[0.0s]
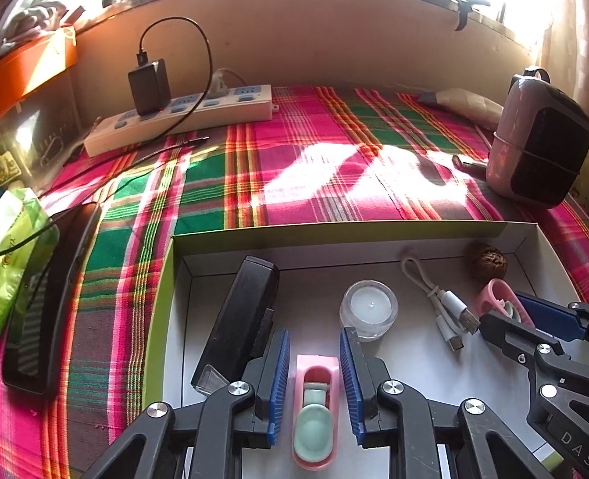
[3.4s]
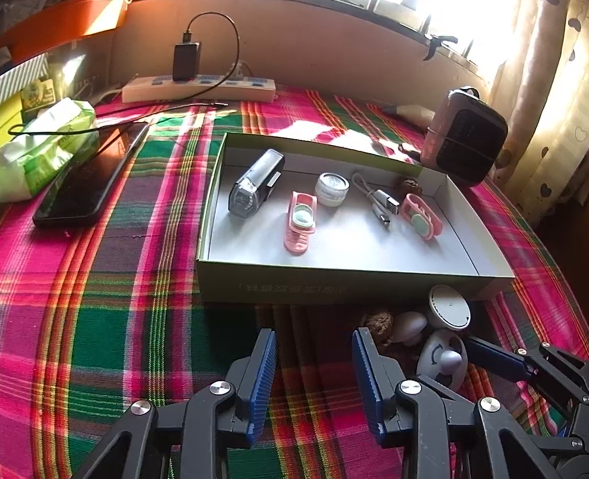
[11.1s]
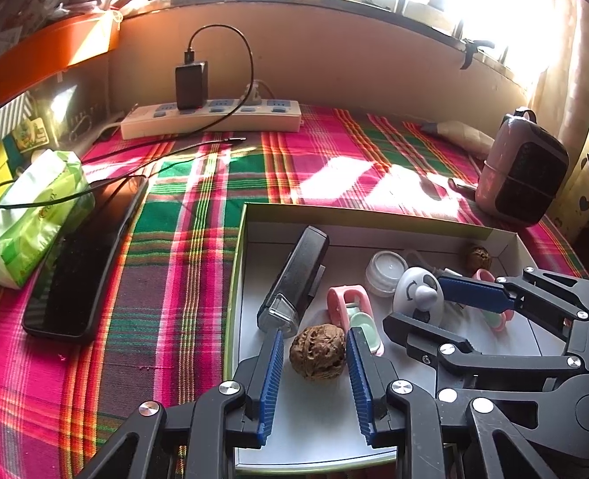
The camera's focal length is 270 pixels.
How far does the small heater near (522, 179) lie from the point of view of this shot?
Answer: 219mm.
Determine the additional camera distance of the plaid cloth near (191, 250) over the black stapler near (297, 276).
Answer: 41mm.
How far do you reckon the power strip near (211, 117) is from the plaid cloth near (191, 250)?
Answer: 216mm.
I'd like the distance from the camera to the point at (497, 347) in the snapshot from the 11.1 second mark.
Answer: 145mm.
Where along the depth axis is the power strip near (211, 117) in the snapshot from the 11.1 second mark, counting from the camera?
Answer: 315mm.
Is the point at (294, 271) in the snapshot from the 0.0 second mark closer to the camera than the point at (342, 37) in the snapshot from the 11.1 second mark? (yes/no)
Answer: Yes.
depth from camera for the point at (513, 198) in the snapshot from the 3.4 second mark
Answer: 729mm.
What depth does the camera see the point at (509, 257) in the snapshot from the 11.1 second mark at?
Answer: 196mm.
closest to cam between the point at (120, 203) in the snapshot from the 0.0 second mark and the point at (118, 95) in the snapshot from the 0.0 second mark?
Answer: The point at (120, 203) in the snapshot from the 0.0 second mark.
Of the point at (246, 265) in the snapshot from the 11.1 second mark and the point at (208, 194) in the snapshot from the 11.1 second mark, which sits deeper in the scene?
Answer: The point at (208, 194) in the snapshot from the 11.1 second mark.
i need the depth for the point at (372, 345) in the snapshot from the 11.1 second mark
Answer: 121mm.
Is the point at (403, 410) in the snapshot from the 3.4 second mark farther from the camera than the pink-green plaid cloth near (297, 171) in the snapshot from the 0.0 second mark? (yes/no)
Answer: No.
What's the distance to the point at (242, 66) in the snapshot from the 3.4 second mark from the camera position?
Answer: 419mm.
